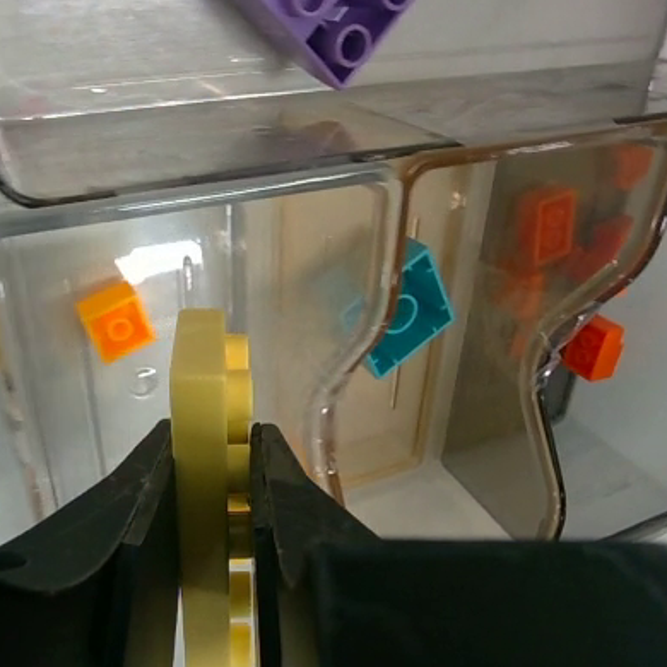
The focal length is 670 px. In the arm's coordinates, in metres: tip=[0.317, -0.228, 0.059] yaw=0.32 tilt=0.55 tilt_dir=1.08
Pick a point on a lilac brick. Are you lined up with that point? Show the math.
Lilac brick: pixel (327, 0)
Spot straight below the gripper: (155, 348)
Gap right in the image ≈ 0.041 m
Gap up in the image ≈ 0.085 m
Image right, in the arm's axes = (cos(yaw), sin(yaw)) = (cos(0.32), sin(0.32)) = (0.949, 0.315)
Image up, in the arm's axes = (-sin(yaw), cos(yaw)) = (-0.315, 0.949)
Move = gap right × image right + gap up × image up = 0.041 × (0.949, 0.315) + 0.085 × (-0.315, 0.949) = (0.012, 0.094) m
Goal = tip + move = (0.317, -0.228) + (0.012, 0.094) = (0.329, -0.134) m
Distance to move = √(0.012² + 0.094²) = 0.095 m
Lined up (within 0.02 m)? 0.095 ≥ 0.02, so no
